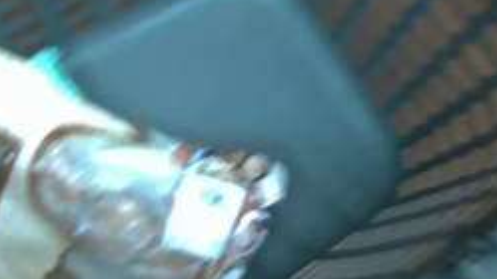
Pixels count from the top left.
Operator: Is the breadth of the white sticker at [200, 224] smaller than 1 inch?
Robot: nope
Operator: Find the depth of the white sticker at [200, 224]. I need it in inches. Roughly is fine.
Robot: approximately 17 inches
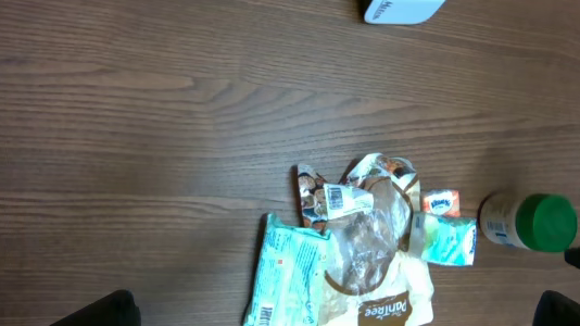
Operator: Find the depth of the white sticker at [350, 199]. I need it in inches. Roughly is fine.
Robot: approximately 14 inches
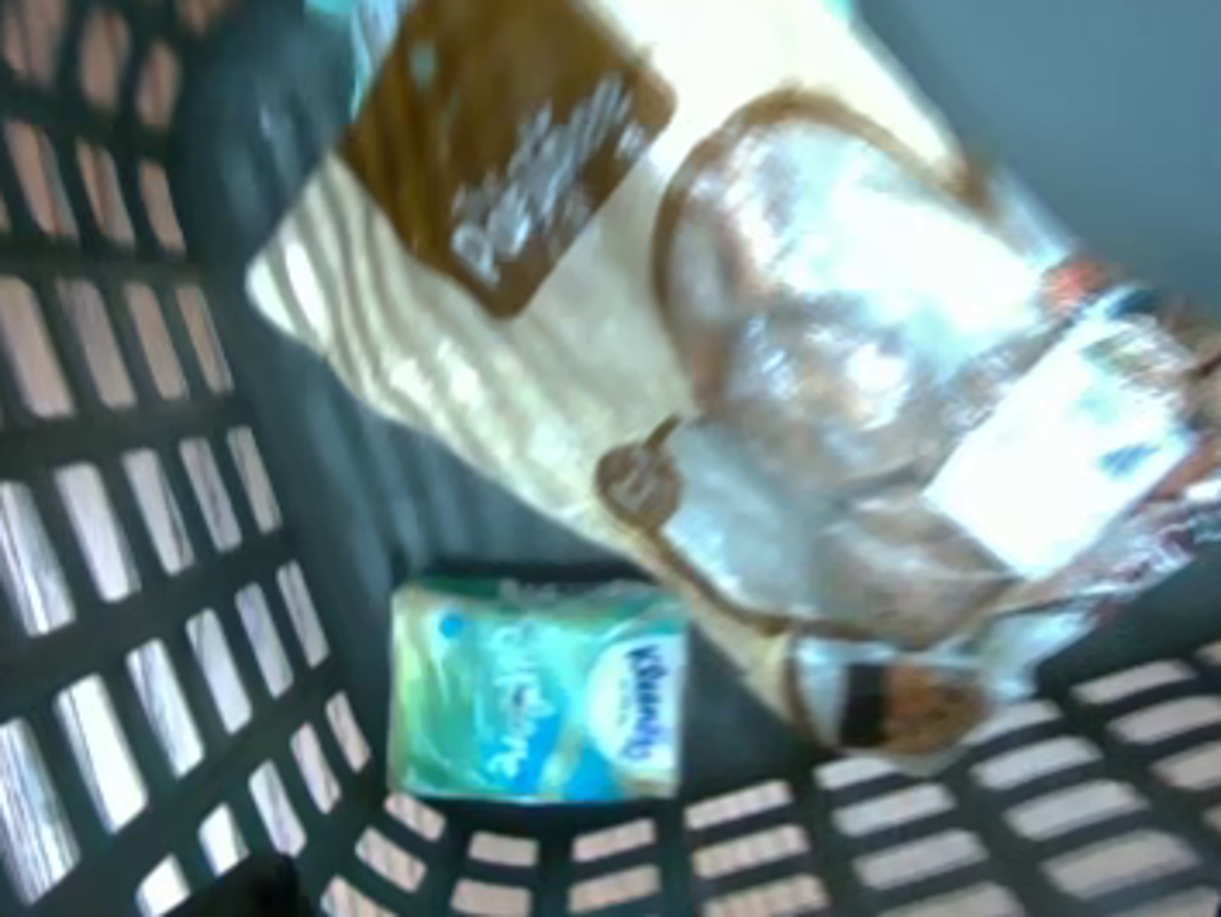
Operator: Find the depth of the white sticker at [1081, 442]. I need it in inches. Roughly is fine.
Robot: approximately 11 inches
